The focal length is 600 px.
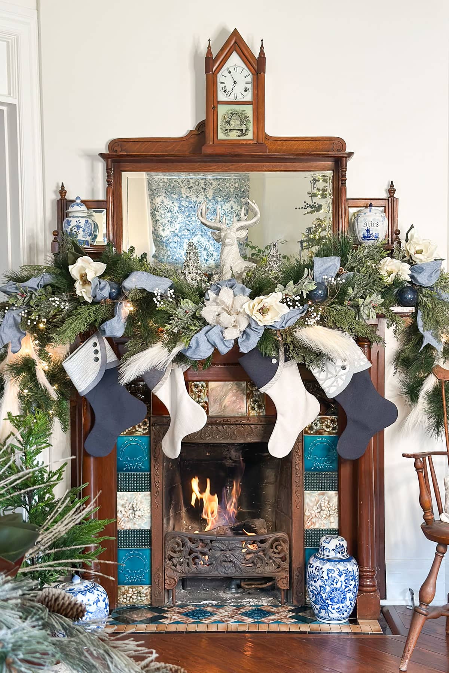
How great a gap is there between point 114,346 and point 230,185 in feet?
2.92

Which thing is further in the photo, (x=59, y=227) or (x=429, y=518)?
(x=59, y=227)

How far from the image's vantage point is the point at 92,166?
2719 millimetres

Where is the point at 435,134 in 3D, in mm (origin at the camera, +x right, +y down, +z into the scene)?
(951, -910, 2695)

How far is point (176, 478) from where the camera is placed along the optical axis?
2.75 metres

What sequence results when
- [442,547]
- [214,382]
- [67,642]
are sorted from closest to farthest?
1. [67,642]
2. [442,547]
3. [214,382]

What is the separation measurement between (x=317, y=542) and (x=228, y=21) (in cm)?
236

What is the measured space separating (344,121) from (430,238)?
2.15ft

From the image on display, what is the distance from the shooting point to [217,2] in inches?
105

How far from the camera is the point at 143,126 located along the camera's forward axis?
2.70m

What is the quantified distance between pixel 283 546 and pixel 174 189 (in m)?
1.65

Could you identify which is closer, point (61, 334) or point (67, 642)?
point (67, 642)

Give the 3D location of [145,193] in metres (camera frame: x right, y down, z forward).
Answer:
(-0.35, -0.64, 2.69)

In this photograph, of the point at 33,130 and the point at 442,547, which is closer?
the point at 442,547

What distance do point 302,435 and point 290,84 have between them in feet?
5.15

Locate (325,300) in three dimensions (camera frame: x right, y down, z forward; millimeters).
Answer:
(385, -137, 2285)

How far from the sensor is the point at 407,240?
244 cm

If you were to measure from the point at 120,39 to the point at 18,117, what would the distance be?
1.90 feet

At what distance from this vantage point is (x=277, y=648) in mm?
2264

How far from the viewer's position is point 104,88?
8.85ft

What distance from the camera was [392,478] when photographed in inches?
106

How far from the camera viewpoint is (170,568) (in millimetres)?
2629

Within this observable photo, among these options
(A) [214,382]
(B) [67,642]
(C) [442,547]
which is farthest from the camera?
(A) [214,382]
